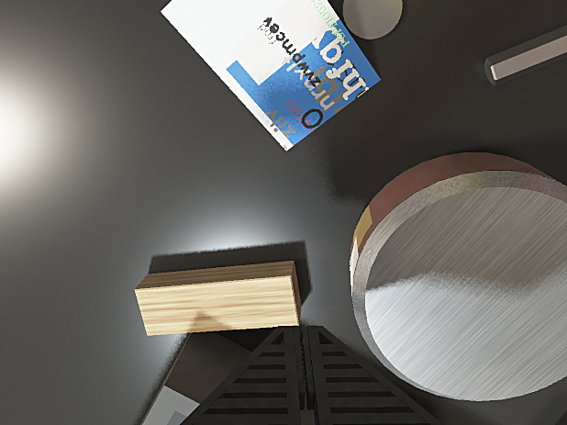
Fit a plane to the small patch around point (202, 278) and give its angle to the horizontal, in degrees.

Approx. 90 deg.

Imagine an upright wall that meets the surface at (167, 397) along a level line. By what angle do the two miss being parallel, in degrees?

Approx. 90 deg.

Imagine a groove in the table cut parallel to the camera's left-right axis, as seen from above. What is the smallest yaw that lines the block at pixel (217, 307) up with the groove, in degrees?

Approx. 9 deg.

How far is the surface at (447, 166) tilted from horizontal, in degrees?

Approx. 90 deg.

